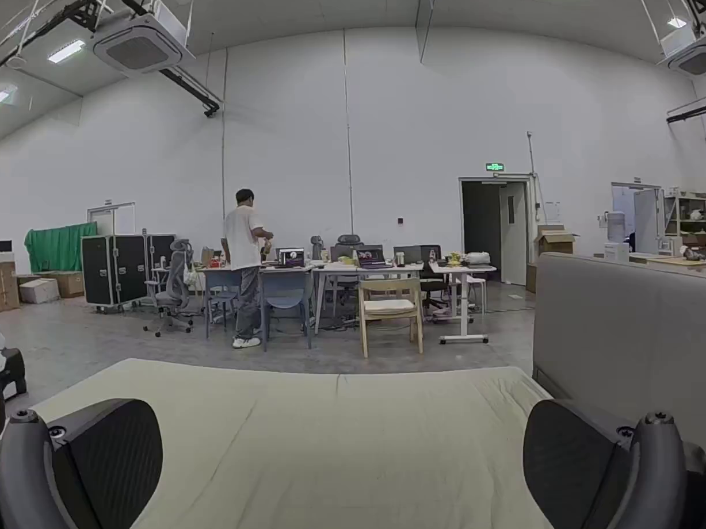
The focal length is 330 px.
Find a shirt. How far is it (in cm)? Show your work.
Pixel: (239, 224)
Opposite edges: (243, 205), (243, 268)
Size in pixels = 268 - 205 = 63 px
Actual size: about 68.1 cm
Depth = focal length * actual size / size in pixels = 330 * 68.1 / 63 = 356.7 cm
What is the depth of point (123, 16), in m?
2.302
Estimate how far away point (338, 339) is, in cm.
347.4
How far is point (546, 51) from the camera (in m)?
5.379
